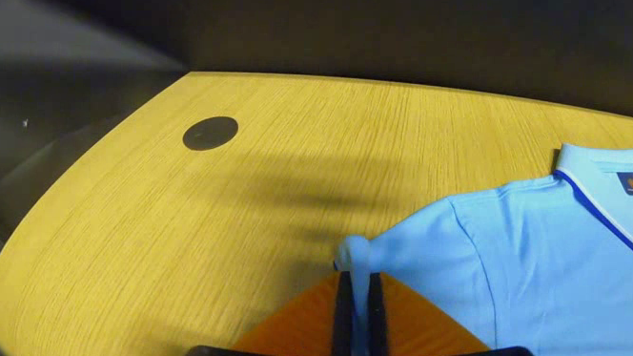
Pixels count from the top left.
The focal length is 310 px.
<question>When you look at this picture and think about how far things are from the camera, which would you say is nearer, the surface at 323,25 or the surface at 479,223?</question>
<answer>the surface at 479,223</answer>
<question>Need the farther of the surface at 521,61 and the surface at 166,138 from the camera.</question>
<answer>the surface at 166,138</answer>
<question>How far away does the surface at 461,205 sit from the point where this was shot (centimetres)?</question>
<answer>roughly 18.6 cm</answer>
